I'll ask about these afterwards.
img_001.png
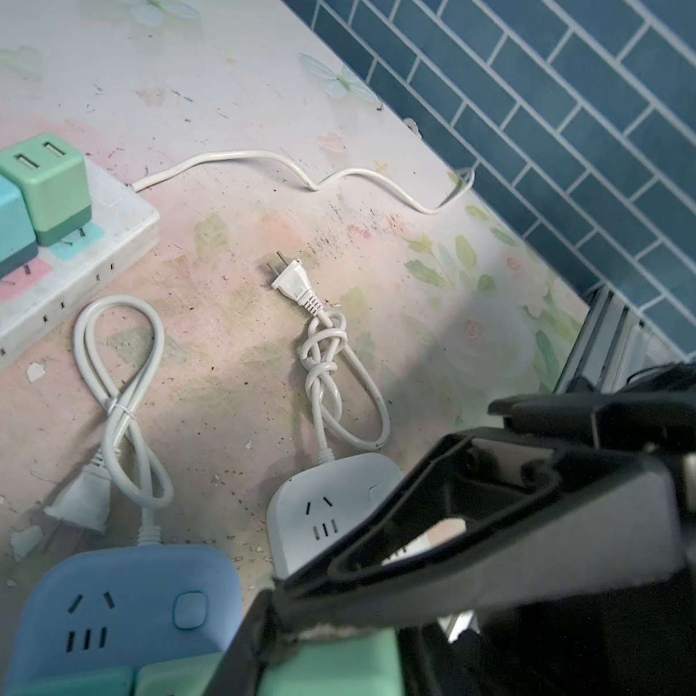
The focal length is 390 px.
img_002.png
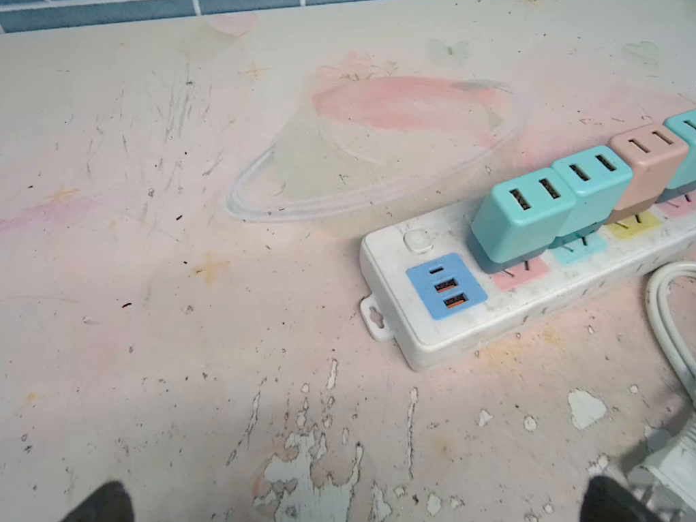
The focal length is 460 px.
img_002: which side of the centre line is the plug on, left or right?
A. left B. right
B
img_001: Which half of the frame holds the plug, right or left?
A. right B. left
B
